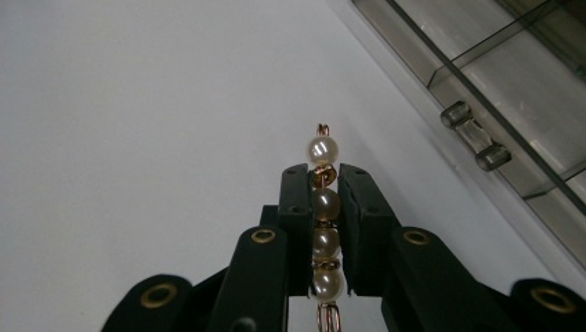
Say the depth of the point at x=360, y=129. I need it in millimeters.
~162 mm
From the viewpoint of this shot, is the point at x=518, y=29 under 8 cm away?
no
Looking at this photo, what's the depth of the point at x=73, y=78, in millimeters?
~204 mm
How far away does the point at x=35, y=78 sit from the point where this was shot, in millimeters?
~209 mm
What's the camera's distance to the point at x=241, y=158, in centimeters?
~16.8 cm
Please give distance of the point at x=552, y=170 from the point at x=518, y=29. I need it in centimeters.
~8.0 cm
